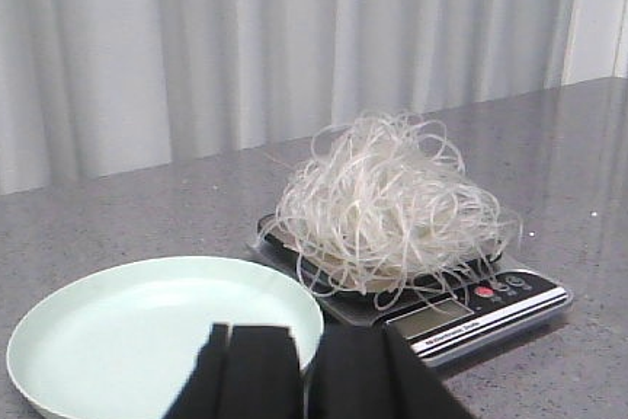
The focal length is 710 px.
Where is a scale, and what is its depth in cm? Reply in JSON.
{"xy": [490, 307], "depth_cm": 44.7}
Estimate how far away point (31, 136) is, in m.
0.71
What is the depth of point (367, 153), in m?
0.46
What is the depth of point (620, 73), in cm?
117.7
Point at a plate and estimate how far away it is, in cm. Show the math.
Location: (121, 336)
Edge pixels: (27, 399), (292, 279)
Span in pixels = √((292 − 27)² + (399 − 279)²) = 291 px
Actual span ≈ 17.9 cm
Depth = focal length × actual span / span in pixels = 710 × 17.9 / 291 = 43.7 cm
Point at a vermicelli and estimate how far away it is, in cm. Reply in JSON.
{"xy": [388, 214], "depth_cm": 43.5}
